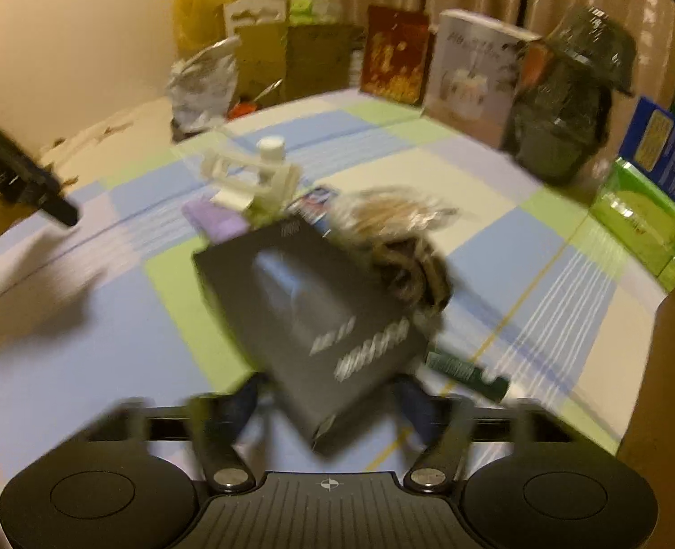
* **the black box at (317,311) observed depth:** 141 millimeters
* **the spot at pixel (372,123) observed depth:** 425 millimeters
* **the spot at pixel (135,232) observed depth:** 254 millimeters
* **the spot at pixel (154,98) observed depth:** 1228 millimeters
